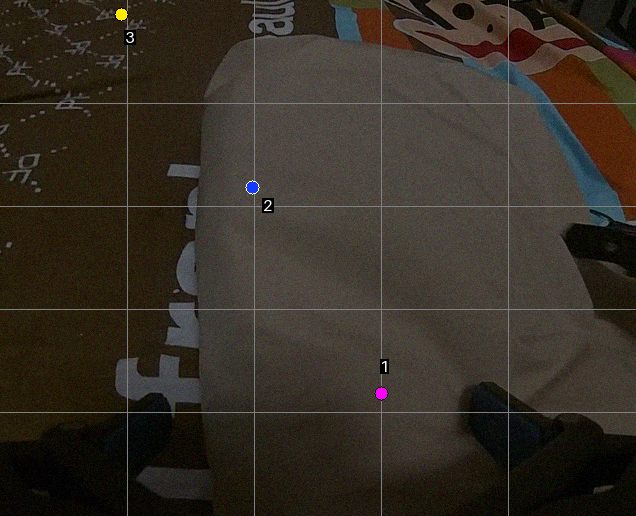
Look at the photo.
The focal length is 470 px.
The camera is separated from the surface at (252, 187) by 16.3cm.
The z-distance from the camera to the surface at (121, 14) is 49.0cm.
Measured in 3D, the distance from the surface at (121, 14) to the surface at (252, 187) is 48.8cm.
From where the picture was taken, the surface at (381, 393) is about 12.8cm away.
